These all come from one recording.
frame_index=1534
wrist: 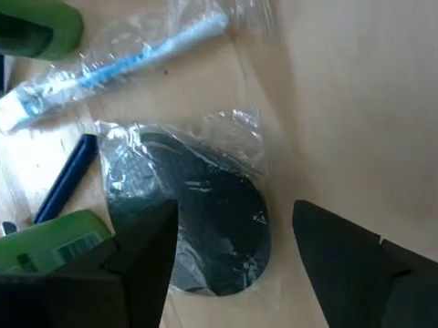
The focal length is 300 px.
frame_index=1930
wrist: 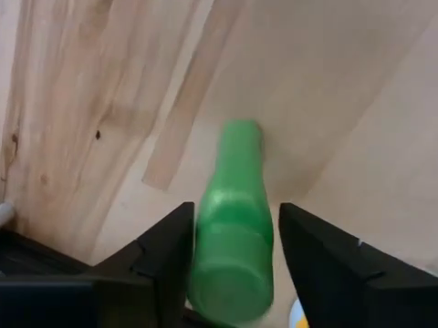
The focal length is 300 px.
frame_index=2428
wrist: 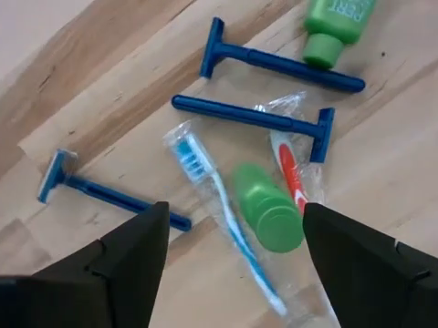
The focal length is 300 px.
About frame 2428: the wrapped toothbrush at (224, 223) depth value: 235 mm
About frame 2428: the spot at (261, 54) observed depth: 202 mm
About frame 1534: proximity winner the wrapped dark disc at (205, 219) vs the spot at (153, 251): The spot at (153, 251)
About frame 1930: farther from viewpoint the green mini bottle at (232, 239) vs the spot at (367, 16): The spot at (367, 16)
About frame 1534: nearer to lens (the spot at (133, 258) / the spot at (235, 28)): The spot at (133, 258)
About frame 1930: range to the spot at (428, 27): 135 mm
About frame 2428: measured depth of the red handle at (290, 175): 225 mm
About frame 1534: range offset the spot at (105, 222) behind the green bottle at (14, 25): 45 mm
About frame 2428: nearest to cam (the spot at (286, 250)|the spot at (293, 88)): The spot at (286, 250)
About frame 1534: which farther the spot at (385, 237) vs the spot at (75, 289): The spot at (385, 237)
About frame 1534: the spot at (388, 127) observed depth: 114 mm
